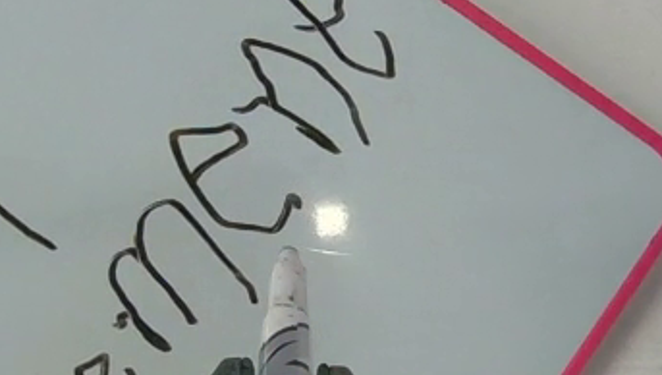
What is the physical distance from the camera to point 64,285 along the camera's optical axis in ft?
1.00

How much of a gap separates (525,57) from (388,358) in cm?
12.1

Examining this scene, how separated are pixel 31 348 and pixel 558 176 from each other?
0.20 meters

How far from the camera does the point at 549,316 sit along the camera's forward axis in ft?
1.02

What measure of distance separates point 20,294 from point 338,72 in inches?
5.65

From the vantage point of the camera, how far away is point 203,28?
1.031 ft

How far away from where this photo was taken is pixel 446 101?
31.5 cm

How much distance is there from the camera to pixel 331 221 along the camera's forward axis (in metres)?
0.31

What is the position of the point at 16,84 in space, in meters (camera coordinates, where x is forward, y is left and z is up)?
(0.310, 0.116, 0.038)

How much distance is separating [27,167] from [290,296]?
178 mm

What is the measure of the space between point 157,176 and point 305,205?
0.06 metres

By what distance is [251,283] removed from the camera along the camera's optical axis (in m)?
0.31

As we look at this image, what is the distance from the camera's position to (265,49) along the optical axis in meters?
0.31

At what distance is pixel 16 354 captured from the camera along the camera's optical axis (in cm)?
30.3

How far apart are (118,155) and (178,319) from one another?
2.53 inches

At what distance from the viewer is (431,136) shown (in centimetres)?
31.4

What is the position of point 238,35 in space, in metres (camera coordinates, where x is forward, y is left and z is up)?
(0.314, 0.034, 0.055)

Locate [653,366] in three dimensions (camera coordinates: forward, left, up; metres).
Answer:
(0.327, -0.126, -0.070)
